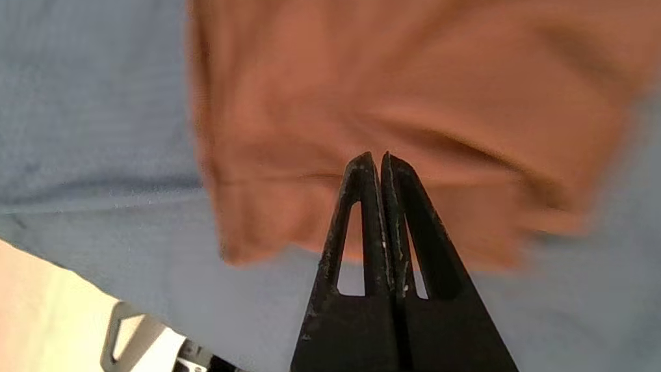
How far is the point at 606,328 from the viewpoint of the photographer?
0.672 feet

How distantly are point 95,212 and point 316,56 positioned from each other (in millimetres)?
169

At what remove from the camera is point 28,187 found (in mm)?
254

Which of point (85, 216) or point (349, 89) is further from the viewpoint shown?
point (85, 216)

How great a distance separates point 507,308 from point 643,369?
0.241ft

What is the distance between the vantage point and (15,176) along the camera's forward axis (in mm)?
253

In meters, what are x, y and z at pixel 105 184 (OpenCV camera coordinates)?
(-0.128, -0.001, 0.241)

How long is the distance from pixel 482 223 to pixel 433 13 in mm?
86

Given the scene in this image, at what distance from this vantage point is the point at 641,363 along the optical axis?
206 mm

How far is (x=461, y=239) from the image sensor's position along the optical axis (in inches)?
7.03

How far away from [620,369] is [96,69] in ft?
1.03

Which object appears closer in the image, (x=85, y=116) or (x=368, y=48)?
(x=368, y=48)

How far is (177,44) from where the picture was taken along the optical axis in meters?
0.21

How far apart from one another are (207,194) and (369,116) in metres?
0.11

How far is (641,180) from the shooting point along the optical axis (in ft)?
0.62

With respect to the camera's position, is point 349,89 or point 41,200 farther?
point 41,200

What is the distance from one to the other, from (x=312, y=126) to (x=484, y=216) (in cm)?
8.1

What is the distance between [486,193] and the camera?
16.8cm

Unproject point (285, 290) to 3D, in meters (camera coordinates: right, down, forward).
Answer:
(-0.025, 0.058, 0.237)

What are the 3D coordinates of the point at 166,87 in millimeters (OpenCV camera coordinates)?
(-86, -52, 219)

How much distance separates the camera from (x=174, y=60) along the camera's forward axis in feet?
0.70
